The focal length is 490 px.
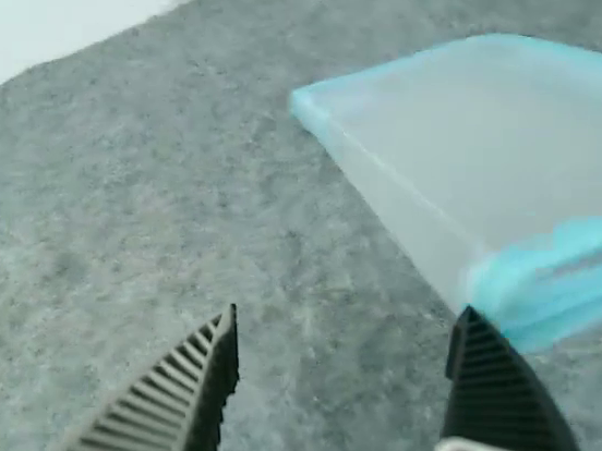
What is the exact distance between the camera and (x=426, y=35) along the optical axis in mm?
325

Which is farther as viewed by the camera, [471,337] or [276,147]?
[276,147]

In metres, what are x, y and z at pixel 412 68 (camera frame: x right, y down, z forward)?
(0.069, -0.097, 0.307)

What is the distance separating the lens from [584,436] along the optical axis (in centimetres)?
18.4

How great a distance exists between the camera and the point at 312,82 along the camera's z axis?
325mm

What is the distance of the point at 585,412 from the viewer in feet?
0.619

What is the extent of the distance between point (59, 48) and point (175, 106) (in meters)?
0.142

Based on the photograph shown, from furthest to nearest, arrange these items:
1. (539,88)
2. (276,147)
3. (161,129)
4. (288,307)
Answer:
(161,129)
(276,147)
(539,88)
(288,307)

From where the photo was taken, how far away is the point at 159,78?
0.365 meters

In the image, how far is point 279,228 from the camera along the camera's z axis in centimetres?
26.6

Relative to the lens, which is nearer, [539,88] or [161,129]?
[539,88]

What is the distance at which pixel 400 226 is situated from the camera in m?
0.232

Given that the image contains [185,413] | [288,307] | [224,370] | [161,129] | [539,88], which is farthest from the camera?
[161,129]

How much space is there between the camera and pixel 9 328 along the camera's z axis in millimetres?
268

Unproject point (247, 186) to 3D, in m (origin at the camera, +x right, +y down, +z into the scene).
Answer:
(-0.032, -0.023, 0.287)

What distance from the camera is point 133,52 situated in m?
0.390

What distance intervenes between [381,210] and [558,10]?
0.185 meters

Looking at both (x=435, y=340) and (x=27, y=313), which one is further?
(x=27, y=313)

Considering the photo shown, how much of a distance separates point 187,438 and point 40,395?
200mm

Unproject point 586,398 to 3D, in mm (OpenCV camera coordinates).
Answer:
(109, 66, 191)

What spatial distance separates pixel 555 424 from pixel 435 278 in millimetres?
138

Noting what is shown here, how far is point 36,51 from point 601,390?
1.455 feet

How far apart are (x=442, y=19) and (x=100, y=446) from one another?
0.329 m
